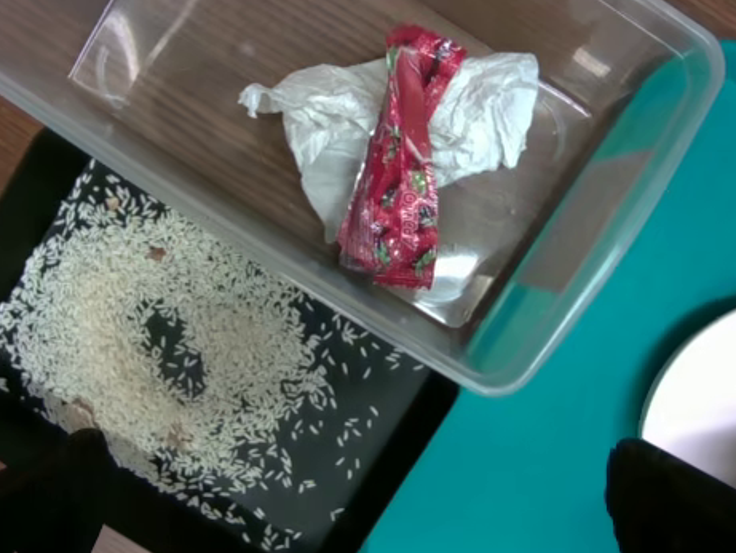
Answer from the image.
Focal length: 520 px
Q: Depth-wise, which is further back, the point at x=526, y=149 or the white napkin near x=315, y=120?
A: The point at x=526, y=149 is further.
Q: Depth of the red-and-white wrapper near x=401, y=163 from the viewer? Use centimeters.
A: 25.8 cm from the camera.
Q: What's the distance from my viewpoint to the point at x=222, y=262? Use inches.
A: Estimated at 12.5 in.
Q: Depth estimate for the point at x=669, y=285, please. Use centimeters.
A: The camera is 32.2 cm from the point at x=669, y=285.
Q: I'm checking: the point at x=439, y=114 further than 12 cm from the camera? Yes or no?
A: Yes
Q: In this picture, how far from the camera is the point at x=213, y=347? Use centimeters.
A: Estimated at 31.9 cm.
